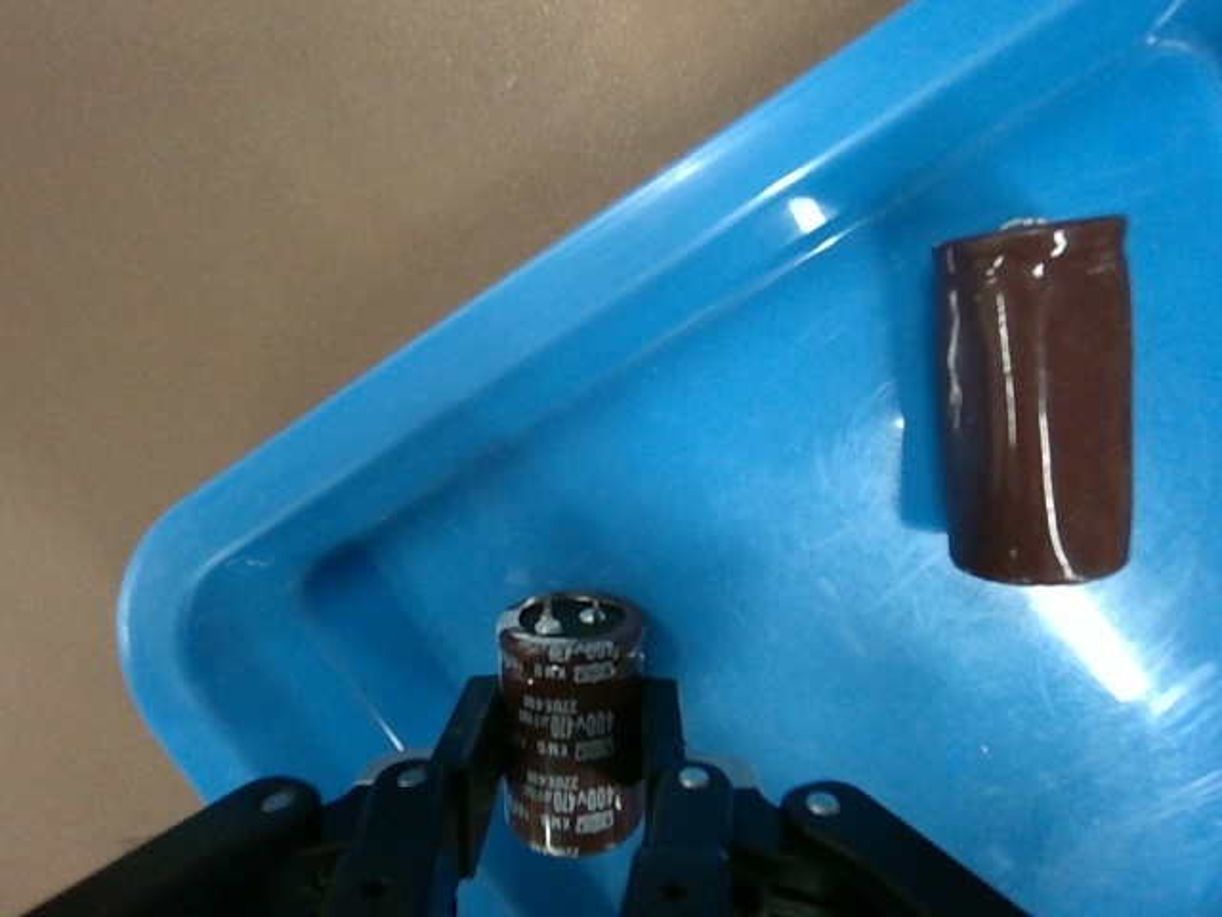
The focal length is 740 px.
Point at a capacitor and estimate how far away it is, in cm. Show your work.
Position in the image: (569, 719)
Edges: (570, 593), (570, 856)
Span in pixels = 856 - 593 = 263 px
Actual span ~ 5.2 cm
Distance = focal length * actual span / span in pixels = 740 * 5.2 / 263 = 14.6 cm
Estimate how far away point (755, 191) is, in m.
0.115
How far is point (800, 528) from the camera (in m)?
0.158
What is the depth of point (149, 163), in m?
0.156
